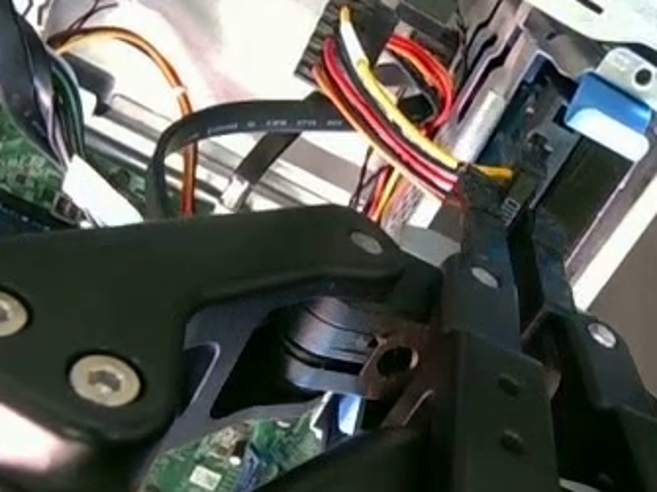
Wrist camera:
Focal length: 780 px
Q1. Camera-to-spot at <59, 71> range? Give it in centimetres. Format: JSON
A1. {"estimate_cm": 24.7}

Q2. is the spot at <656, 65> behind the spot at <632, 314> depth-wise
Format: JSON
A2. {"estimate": false}

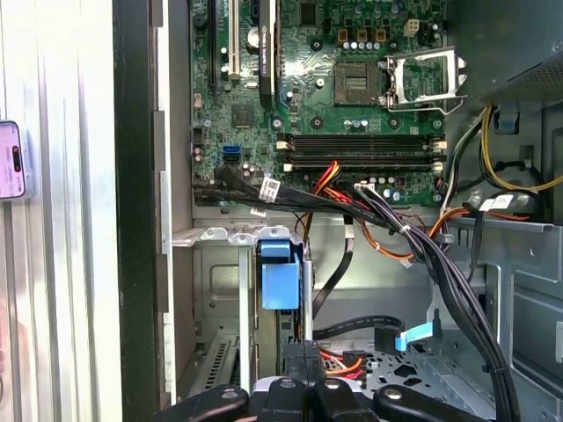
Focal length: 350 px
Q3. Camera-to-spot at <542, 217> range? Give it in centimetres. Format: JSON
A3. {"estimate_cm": 28.5}

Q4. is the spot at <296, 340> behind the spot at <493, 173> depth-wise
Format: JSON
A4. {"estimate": false}

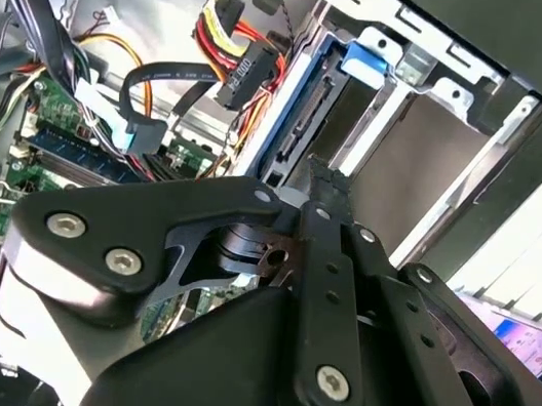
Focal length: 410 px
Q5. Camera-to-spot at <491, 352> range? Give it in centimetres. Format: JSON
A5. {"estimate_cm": 9.4}

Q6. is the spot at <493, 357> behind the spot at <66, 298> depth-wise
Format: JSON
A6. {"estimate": true}

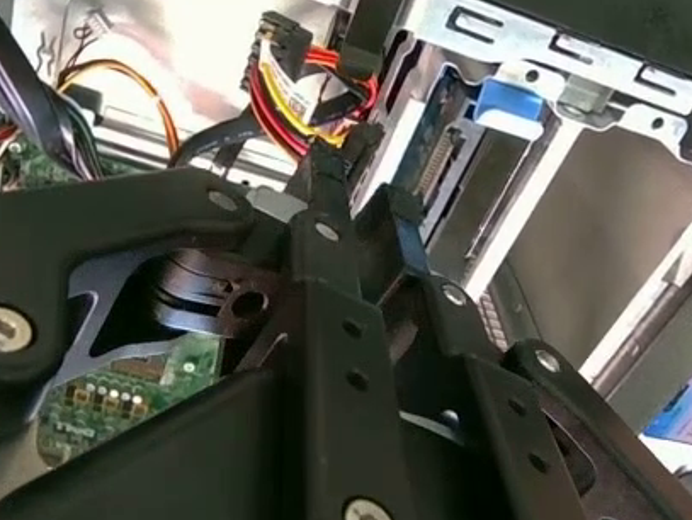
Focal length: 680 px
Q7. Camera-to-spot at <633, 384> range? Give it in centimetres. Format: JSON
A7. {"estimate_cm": 20.4}

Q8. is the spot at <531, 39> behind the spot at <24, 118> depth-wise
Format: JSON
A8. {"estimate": false}

